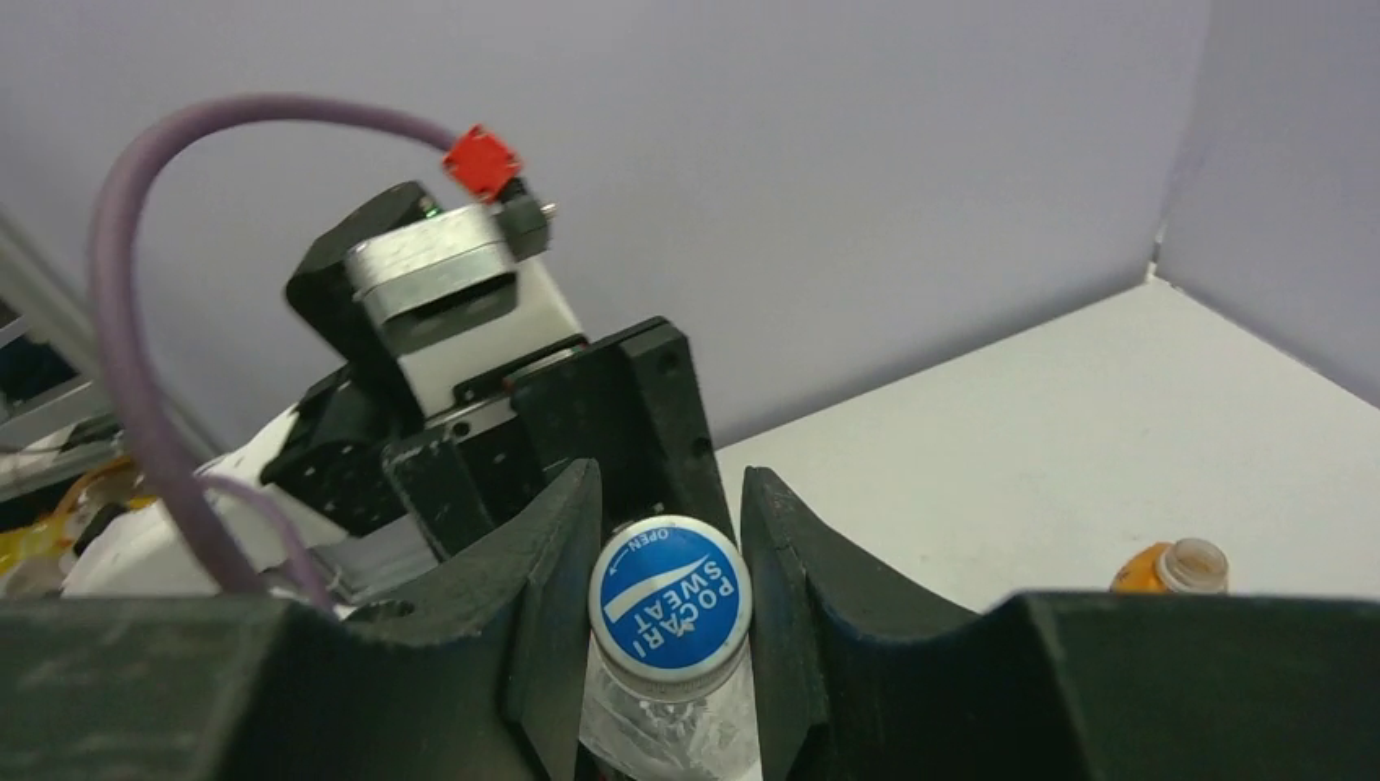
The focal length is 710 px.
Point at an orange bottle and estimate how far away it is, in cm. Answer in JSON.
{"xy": [1175, 568], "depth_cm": 38.6}
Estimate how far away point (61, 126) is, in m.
0.471
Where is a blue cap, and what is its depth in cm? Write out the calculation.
Position in the image: (668, 586)
Opposite edges: (670, 516), (670, 700)
Span in pixels = 700 - 516 = 184 px
Real span ≈ 3.1 cm
Depth = focal length * real span / span in pixels = 710 * 3.1 / 184 = 12.0 cm
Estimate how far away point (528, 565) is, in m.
0.089
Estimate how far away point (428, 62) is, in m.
0.505
